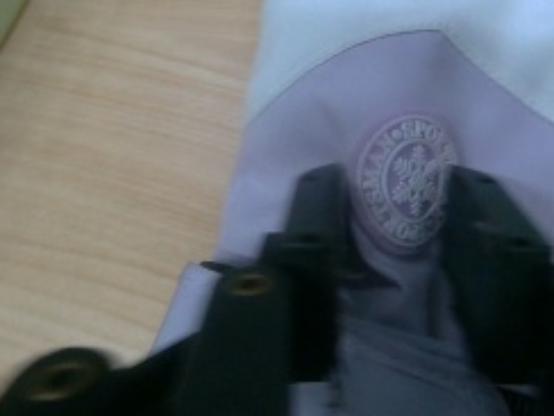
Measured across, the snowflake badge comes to 17 mm.
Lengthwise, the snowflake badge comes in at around 27 mm.
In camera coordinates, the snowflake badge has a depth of 97 mm.
